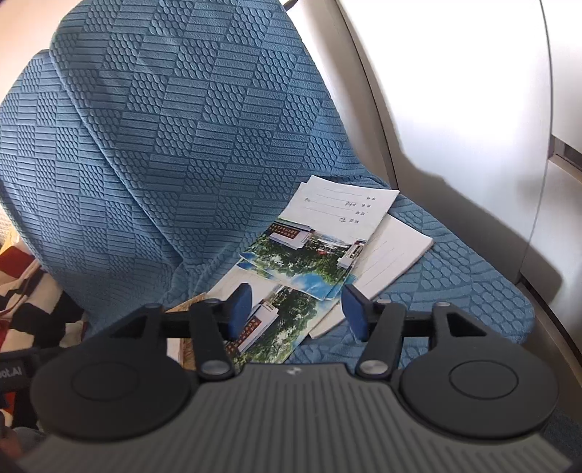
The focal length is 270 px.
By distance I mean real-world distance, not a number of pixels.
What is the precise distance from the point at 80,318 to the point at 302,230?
0.561 m

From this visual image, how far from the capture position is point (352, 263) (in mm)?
301

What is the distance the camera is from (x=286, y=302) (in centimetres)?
30.7

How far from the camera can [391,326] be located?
0.081 m

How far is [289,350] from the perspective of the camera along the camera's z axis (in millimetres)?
257

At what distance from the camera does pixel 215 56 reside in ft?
1.004

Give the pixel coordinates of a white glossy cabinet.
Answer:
(455, 109)

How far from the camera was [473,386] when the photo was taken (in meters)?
0.042

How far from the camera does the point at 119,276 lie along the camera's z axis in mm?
448

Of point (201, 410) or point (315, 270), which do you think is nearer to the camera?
point (201, 410)

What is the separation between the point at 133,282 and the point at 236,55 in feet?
1.416

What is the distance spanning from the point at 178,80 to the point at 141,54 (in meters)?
0.077

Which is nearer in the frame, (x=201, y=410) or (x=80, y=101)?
(x=201, y=410)

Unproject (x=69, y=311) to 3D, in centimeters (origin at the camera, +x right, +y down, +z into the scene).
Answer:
(-52.0, 18.3, 44.4)

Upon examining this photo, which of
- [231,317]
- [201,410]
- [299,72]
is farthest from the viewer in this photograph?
[299,72]

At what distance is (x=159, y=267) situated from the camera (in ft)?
1.426

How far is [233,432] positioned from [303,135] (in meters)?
0.396

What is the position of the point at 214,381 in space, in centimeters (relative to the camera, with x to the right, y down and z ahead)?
(-1.8, 3.4, 5.3)
